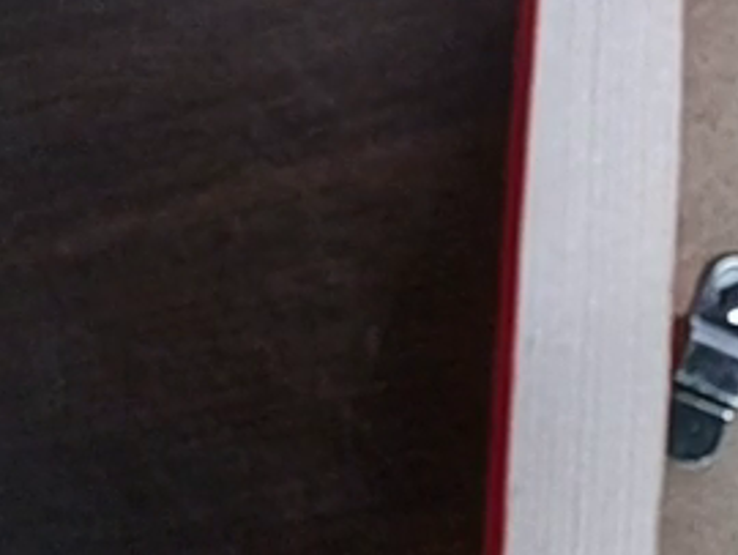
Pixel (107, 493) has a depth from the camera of 10.1cm.
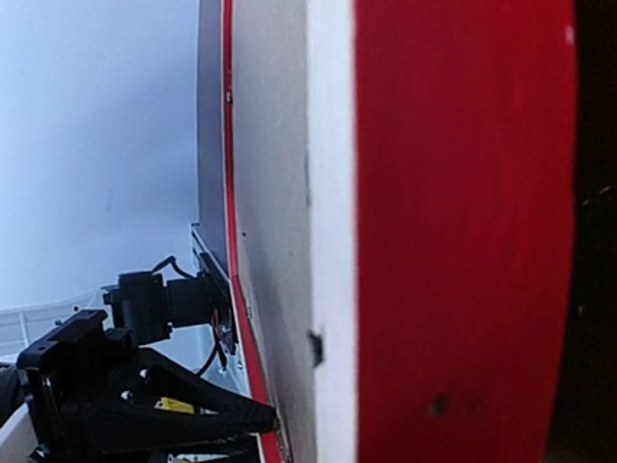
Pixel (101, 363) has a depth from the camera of 20.9cm.
